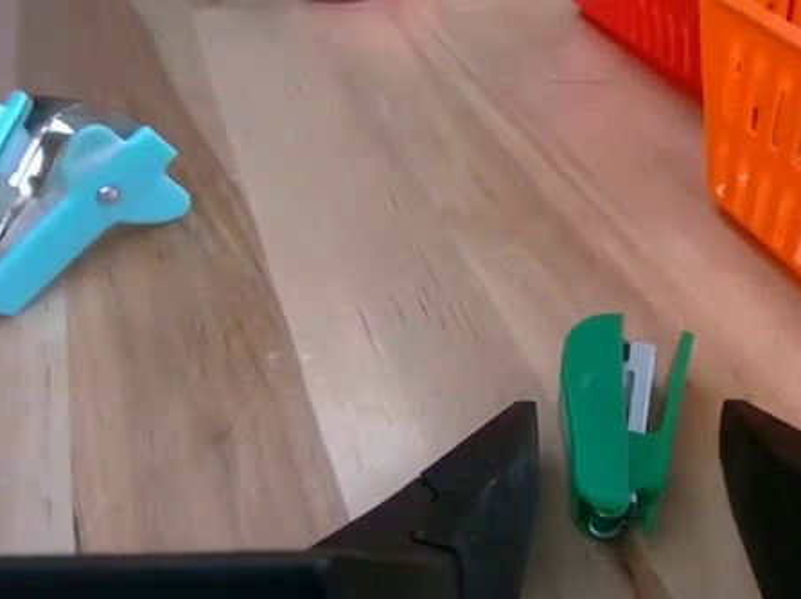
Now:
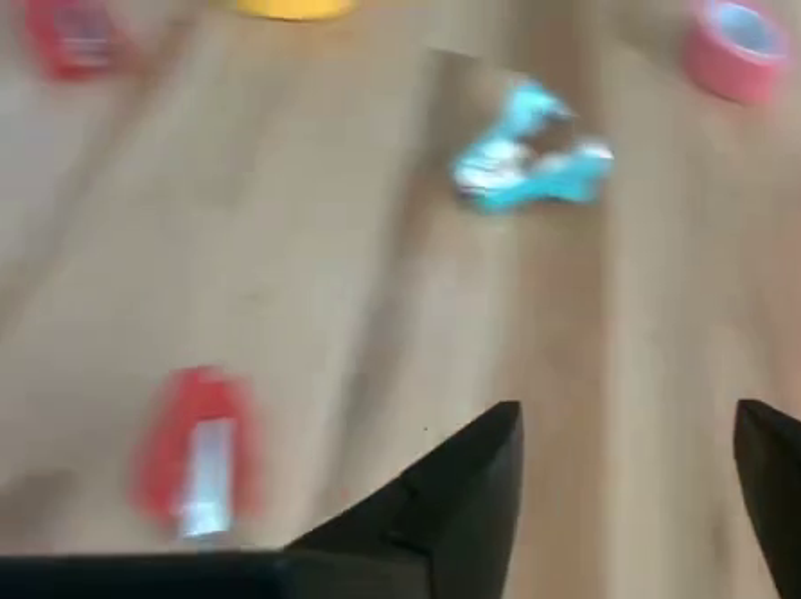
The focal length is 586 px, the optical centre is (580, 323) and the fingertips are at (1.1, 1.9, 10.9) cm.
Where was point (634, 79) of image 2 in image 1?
[224, 35]
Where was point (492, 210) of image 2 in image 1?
[19, 307]
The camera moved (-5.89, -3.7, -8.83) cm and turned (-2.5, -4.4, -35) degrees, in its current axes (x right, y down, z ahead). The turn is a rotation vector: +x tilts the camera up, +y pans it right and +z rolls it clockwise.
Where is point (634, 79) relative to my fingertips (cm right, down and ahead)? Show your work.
Match in image 1: (224, 35)
Lens distortion: small
With the camera's turn undone = (224, 35) rotated by (2.5, 4.4, 35) degrees = (504, -127)
Shift in y = -127 − 79 = -206 px
Pixels from centre = -127 − 323 = -450 px
Depth = (focal length × move down − pixels from centre × move ahead) / shift = (586 × (-3.7) − (-450) × (-8.83)) / (-206) = (-2168.2 − 3973.5) / (-206) = -6141.7 / (-206) = 29.8 cm
Right of the camera = (x − centre x) × depth / focal length = (634 − 580) × 29.8 / 586 = 2.7 cm
Down from the camera = (y − centre y) × depth / focal length = (79 − 323) × 29.8 / 586 = -12.4 cm
From the fingertips = (right, down, depth) − fingertips = (2.7, -12.4, 29.8) − (1.1, 1.9, 10.9) = (1.6, -14.3, 18.9) cm
Between the fingers? no
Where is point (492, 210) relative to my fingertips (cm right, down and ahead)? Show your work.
Match in image 1: (19, 307)
Lens distortion: small
With the camera's turn undone = (19, 307) rotated by (2.5, 4.4, 35) degrees = (200, -6)
Shift in x = 200 − 492 = -292 px
Pixels from centre = 200 − 580 = -380 px
Depth = (focal length × move right − pixels from centre × move ahead) / shift = (586 × (-5.89) − (-380) × (-8.83)) / (-292) = (-3451.54 − 3355.4) / (-292) = -6806.94 / (-292) = 23.3 cm
Right of the camera = (x − centre x) × depth / focal length = (492 − 580) × 23.3 / 586 = -3.5 cm
Down from the camera = (y − centre y) × depth / focal length = (210 − 323) × 23.3 / 586 = -4.5 cm
From the fingertips = (right, down, depth) − fingertips = (-3.5, -4.5, 23.3) − (1.1, 1.9, 10.9) = (-4.6, -6.4, 12.4) cm
Between the fingers? no
